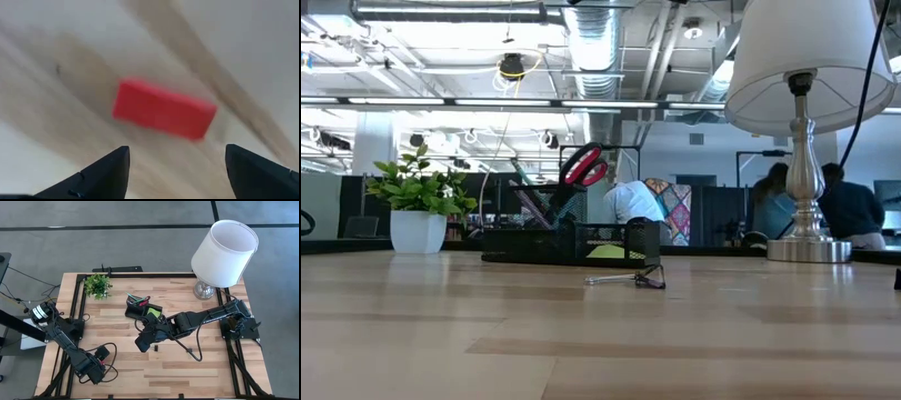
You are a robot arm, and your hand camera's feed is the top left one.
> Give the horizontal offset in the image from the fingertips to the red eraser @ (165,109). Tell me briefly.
Maybe 0.7 cm left.
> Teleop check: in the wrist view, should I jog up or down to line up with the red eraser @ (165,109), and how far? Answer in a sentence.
It's 2.4 cm up.
